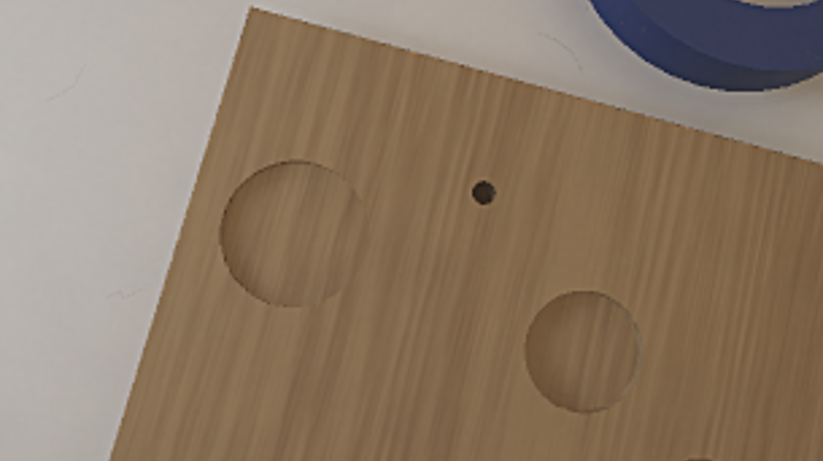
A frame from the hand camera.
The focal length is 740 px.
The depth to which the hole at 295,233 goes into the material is 0.3 cm.
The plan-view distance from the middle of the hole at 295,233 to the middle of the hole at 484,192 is 5.5 cm.
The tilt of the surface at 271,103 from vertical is 90 deg.
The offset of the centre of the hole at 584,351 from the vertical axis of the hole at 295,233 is 8.9 cm.
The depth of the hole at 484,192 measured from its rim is 1.1 cm.
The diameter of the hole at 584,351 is 3.5 cm.
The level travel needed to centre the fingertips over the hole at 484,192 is 7.4 cm.
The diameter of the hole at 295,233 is 4.2 cm.
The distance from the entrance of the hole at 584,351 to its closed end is 0.5 cm.
